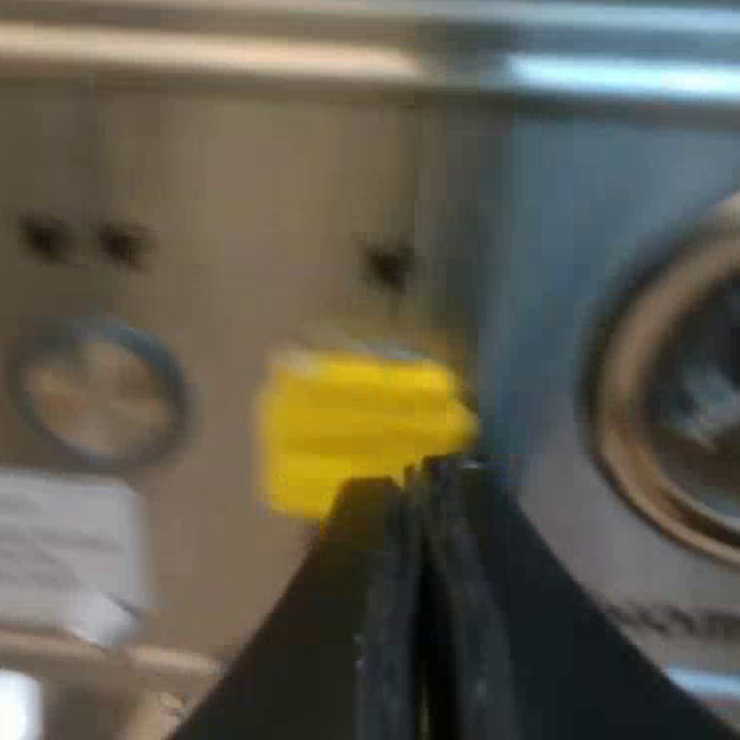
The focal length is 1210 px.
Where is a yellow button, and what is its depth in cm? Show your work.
Pixel: (354, 419)
Endpoints: (256, 436), (473, 436)
Size in pixels = 473 - 256 = 217 px
Physical size ~ 2.2 cm
Depth = focal length * physical size / size in pixels = 1210 * 2.2 / 217 = 12.3 cm
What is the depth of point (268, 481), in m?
0.125
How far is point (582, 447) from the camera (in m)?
0.124
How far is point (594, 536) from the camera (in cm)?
13.0
